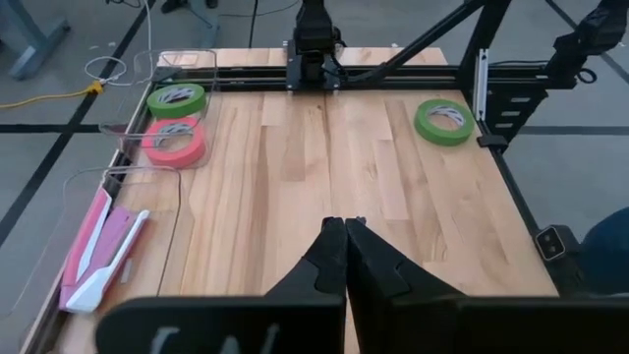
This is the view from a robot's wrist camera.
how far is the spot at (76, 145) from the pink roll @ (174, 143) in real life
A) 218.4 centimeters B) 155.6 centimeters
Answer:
B) 155.6 centimeters
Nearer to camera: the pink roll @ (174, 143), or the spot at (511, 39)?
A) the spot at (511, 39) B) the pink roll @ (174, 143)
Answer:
B) the pink roll @ (174, 143)
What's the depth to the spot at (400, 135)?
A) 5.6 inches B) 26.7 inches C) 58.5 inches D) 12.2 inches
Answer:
B) 26.7 inches
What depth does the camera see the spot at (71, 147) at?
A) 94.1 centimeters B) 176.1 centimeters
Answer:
B) 176.1 centimeters
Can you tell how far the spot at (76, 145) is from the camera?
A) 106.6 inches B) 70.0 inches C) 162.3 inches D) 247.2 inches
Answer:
B) 70.0 inches
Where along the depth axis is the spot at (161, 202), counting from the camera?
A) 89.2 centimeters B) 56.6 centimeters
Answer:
B) 56.6 centimeters
